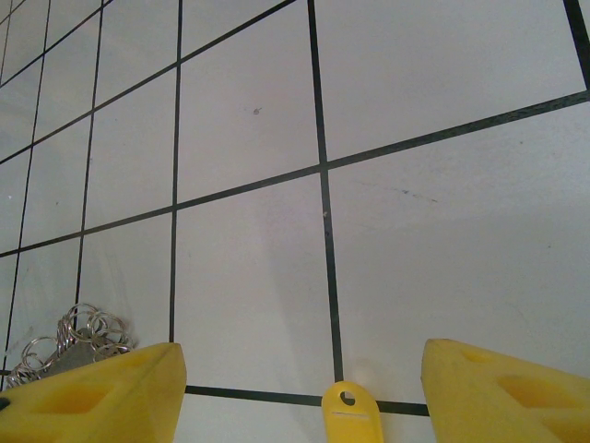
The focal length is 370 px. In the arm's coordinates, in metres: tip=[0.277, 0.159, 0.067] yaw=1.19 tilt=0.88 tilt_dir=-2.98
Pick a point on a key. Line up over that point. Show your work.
Key: pixel (350, 413)
Spot straight below the gripper: (381, 345)
Error right in the image ≈ -0.011 m
Error up in the image ≈ -0.024 m
Image right, in the arm's axes = (cos(yaw), sin(yaw)) = (cos(1.19), sin(1.19)) = (0.372, 0.928)
Image up, in the arm's axes = (-sin(yaw), cos(yaw)) = (-0.928, 0.372)
Move = error right · image right + error up · image up = -0.011 · (0.372, 0.928) + (-0.024) · (-0.928, 0.372) = (0.018, -0.019) m
Goal = tip + move = (0.277, 0.159) + (0.018, -0.019) = (0.295, 0.140) m
Distance to move = √(0.018² + (-0.019)²) = 0.026 m
Lined up before the move (within 0.02 m)? 0.026 ≥ 0.02, so no
